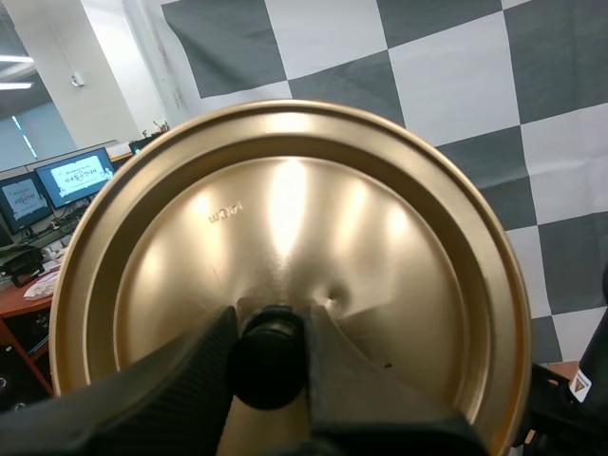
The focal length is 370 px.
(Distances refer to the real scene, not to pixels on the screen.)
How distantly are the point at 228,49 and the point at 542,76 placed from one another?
46.6 centimetres

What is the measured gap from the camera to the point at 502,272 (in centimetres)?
13.7

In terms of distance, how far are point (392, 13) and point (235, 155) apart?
49.8cm

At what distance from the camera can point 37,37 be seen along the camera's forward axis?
11.648 feet

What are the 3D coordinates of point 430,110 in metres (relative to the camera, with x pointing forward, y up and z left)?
(0.568, 0.180, -0.185)

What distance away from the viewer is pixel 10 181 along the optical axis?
2504 mm

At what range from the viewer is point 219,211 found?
0.488ft

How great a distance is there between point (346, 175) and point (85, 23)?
429.0 cm

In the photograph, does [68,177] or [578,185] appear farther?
[68,177]

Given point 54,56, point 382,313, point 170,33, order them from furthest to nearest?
point 54,56 → point 170,33 → point 382,313

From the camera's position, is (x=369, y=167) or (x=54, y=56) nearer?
(x=369, y=167)

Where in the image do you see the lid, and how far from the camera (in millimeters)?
[380, 247], 144 millimeters

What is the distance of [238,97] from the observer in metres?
0.597

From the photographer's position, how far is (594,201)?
1.781 ft

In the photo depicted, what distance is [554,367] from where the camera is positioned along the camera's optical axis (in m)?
0.599

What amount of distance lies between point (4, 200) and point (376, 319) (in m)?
3.042

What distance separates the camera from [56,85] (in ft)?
12.168

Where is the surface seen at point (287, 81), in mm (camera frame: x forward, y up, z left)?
(577, 229, 36)
